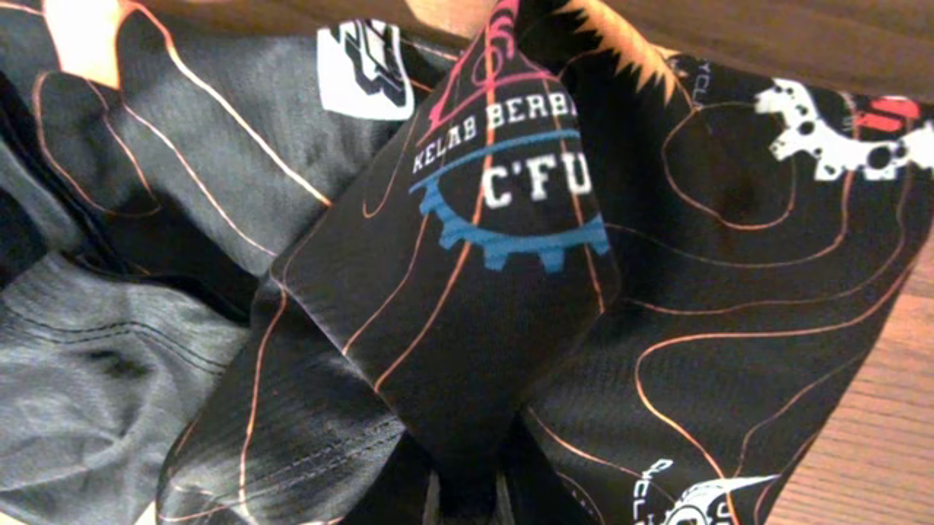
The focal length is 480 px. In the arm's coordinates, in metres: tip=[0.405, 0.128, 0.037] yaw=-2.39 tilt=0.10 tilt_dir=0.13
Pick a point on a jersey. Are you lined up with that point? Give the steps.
Jersey: at (482, 292)
Where the gripper would land: (474, 335)
Error right in the image: about 0.004 m
Error up in the image: about 0.033 m
Image right, in the arm's axes = (cos(yaw), sin(yaw)) = (cos(-2.39), sin(-2.39)) = (-0.731, -0.683)
Image up, in the arm's axes = (-sin(yaw), cos(yaw)) = (0.683, -0.731)
Move = error right * image right + error up * image up = 0.004 * (-0.731, -0.683) + 0.033 * (0.683, -0.731) = (0.020, -0.027) m
Goal = tip + move = (0.405, 0.128) + (0.020, -0.027) = (0.425, 0.101) m
Distance to move = sqrt(0.020^2 + (-0.027)^2) = 0.034 m
Lined up (within 0.02 m)? 0.034 >= 0.02, so no
